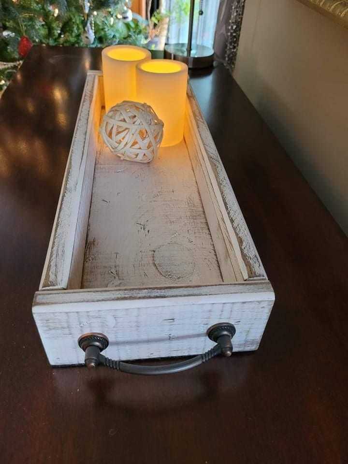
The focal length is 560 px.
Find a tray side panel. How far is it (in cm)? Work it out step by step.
Pixel: (149, 321)
Edge pixels: (39, 327), (269, 311)
Size in the image = sqrt((269 - 39)^2 + (327 - 311)^2) = 231 px
Real size: about 20.8 cm
Distance = focal length * real size / size in the image = 560 * 20.8 / 231 = 50.4 cm
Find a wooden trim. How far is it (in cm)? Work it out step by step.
Pixel: (149, 296)
Edge pixels: (33, 304), (272, 290)
Size in the image = sqrt((272 - 33)^2 + (304 - 290)^2) = 239 px
Real size: about 21.3 cm
Distance = focal length * real size / size in the image = 560 * 21.3 / 239 = 49.9 cm
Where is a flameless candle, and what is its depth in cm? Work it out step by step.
Pixel: (164, 94)
Edge pixels: (155, 59), (177, 142)
Size in the image = sqrt((177 - 155)^2 + (142 - 59)^2) = 86 px
Real size: about 12.1 cm
Distance = focal length * real size / size in the image = 560 * 12.1 / 86 = 78.8 cm
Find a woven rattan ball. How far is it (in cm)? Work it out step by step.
Pixel: (132, 131)
Edge pixels: (108, 110), (156, 153)
Size in the image = sqrt((156 - 108)^2 + (153 - 110)^2) = 64 px
Real size: about 8.4 cm
Distance = focal length * real size / size in the image = 560 * 8.4 / 64 = 73.5 cm
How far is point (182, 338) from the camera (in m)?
0.526
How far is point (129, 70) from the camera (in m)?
0.826
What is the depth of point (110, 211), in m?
0.693
